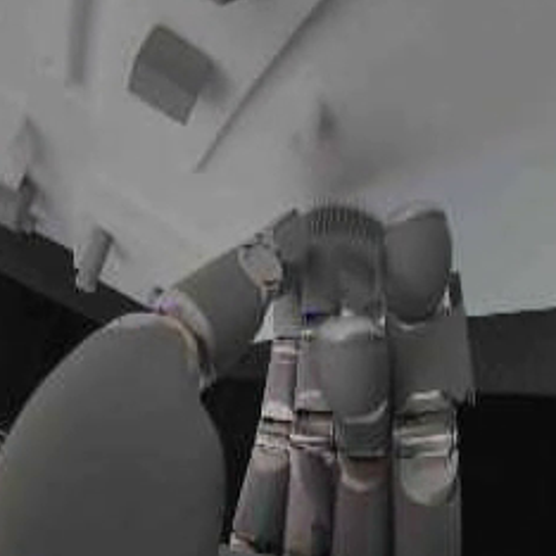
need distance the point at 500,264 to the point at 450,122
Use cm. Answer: Roughly 7 cm.
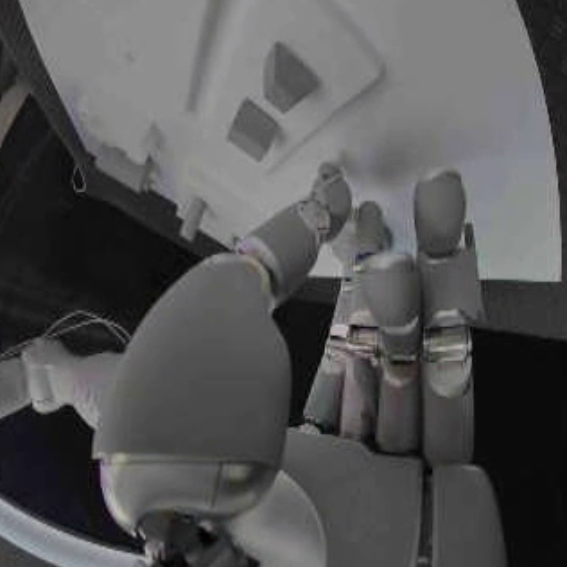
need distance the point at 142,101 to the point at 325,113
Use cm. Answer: Roughly 14 cm.
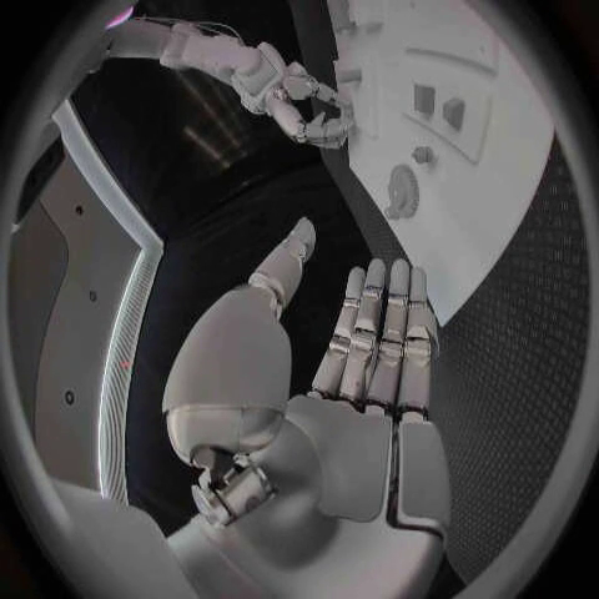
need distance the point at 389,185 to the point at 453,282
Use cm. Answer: Roughly 14 cm.
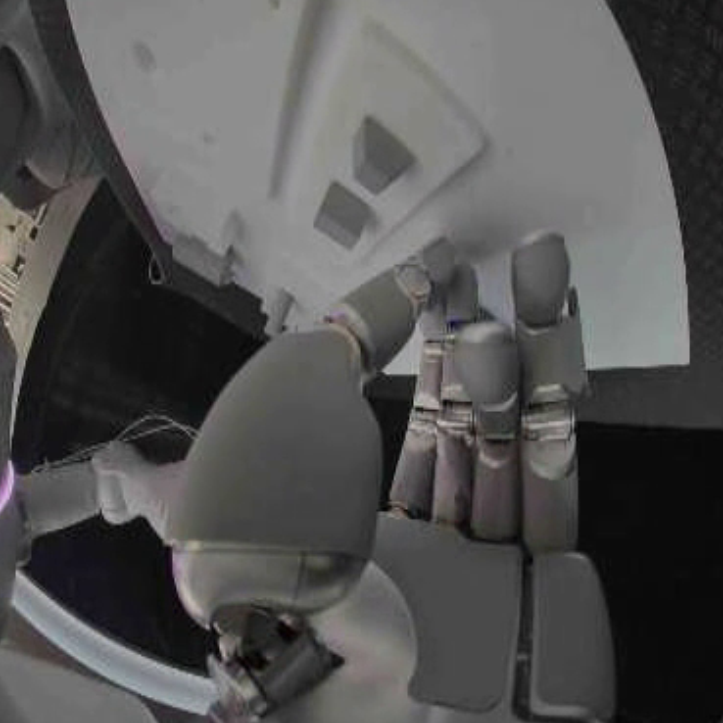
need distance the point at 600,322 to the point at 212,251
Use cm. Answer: Roughly 31 cm.
